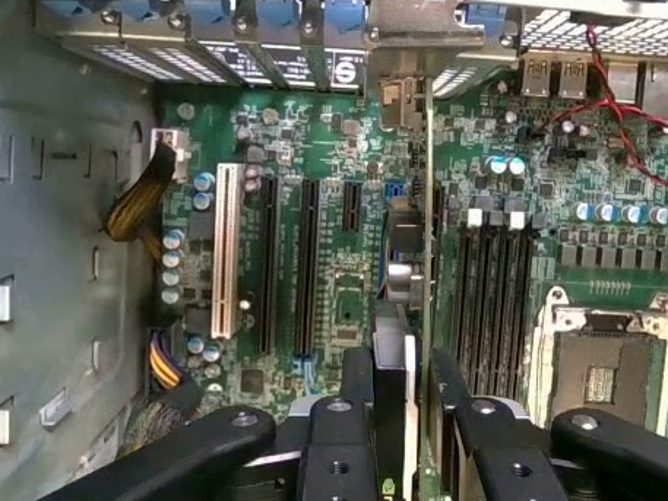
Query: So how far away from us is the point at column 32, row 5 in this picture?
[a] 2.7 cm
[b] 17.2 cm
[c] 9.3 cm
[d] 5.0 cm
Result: b
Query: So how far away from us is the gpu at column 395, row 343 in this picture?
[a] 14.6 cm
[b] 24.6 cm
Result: a
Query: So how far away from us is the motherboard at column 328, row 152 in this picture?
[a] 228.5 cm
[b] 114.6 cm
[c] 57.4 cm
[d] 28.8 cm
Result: d
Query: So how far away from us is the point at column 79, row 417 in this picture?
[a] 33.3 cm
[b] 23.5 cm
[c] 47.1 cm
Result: b
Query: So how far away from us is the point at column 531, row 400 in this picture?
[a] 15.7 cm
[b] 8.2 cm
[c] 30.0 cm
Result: c
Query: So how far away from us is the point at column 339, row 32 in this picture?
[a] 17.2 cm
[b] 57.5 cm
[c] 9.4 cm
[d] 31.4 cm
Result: a
